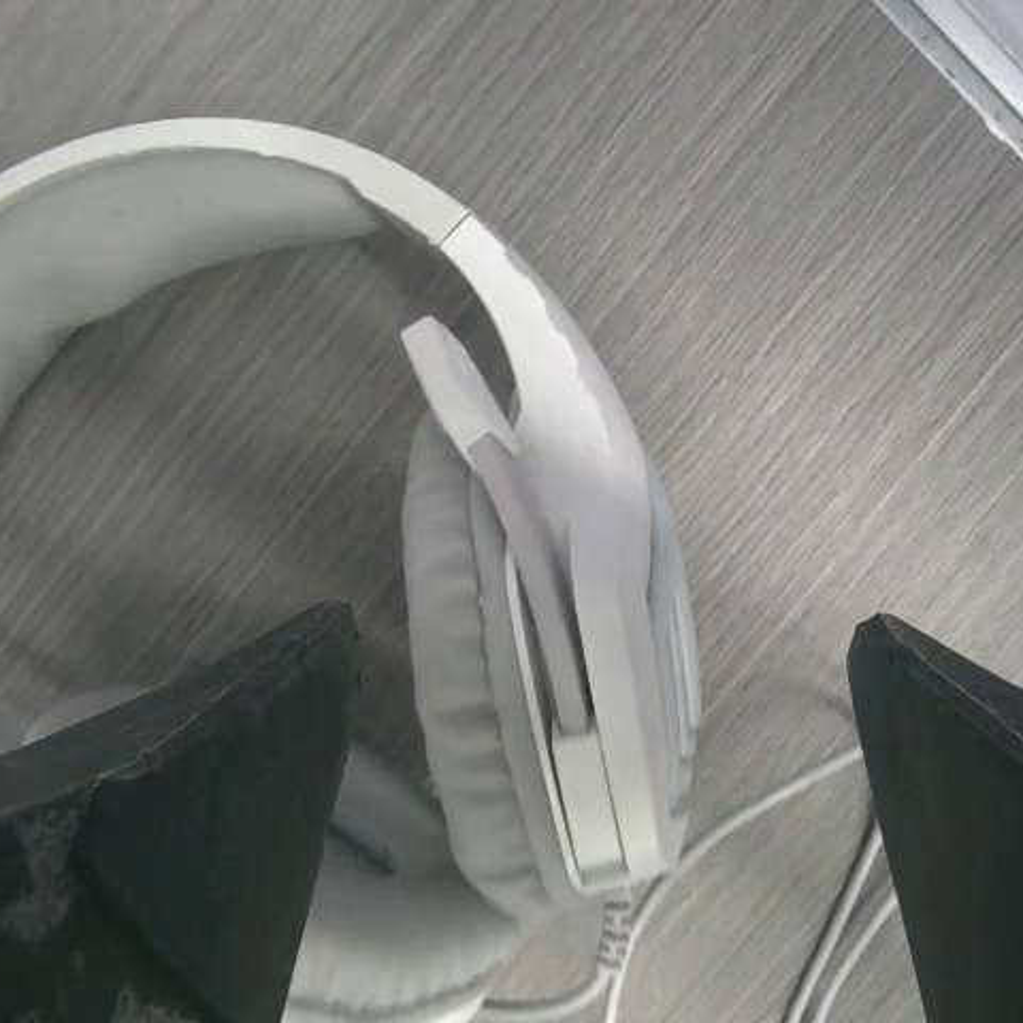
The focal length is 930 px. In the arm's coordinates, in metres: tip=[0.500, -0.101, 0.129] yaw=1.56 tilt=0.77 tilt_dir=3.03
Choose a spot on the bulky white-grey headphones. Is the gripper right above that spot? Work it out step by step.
Bulky white-grey headphones: pixel (546, 587)
Where the gripper would land: (593, 612)
Offset right in the image ~ -0.008 m
Offset up in the image ~ 0.005 m
Image right, in the arm's axes = (cos(yaw), sin(yaw)) = (cos(1.56), sin(1.56)) = (0.011, 1.000)
Image up, in the arm's axes = (-sin(yaw), cos(yaw)) = (-1.000, 0.011)
Move = offset right * image right + offset up * image up = -0.008 * (0.011, 1.000) + 0.005 * (-1.000, 0.011) = (-0.005, -0.008) m
New position = tip + move = (0.500, -0.101) + (-0.005, -0.008) = (0.495, -0.109) m
Distance to move = sqrt((-0.005)**2 + (-0.008)**2) = 0.009 m
Lined up (within 0.02 m)? 0.009 < 0.02, so yes
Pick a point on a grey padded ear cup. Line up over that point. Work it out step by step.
Grey padded ear cup: pixel (463, 651)
Where the gripper would land: (593, 612)
Offset right in the image ~ -0.023 m
Offset up in the image ~ -0.007 m
Image right, in the arm's axes = (cos(yaw), sin(yaw)) = (cos(1.56), sin(1.56)) = (0.011, 1.000)
Image up, in the arm's axes = (-sin(yaw), cos(yaw)) = (-1.000, 0.011)
Move = offset right * image right + offset up * image up = -0.023 * (0.011, 1.000) + (-0.007) * (-1.000, 0.011) = (0.007, -0.023) m
New position = tip + move = (0.500, -0.101) + (0.007, -0.023) = (0.507, -0.124) m
Distance to move = sqrt(0.007**2 + (-0.023)**2) = 0.024 m
Lined up to begin with (within 0.02 m)? 0.024 >= 0.02, so no
